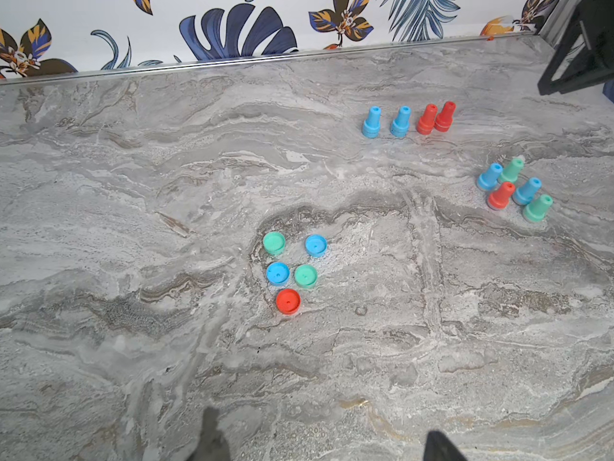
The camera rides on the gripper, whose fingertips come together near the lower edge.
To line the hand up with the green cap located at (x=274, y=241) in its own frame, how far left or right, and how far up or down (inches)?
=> left by 2.5 in and down by 2.4 in
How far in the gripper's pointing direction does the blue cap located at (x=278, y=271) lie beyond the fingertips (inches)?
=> 10.4 in
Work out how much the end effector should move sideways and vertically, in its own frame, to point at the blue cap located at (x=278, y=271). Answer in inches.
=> left by 2.2 in and down by 3.2 in
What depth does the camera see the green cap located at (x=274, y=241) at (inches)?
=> 15.3 in
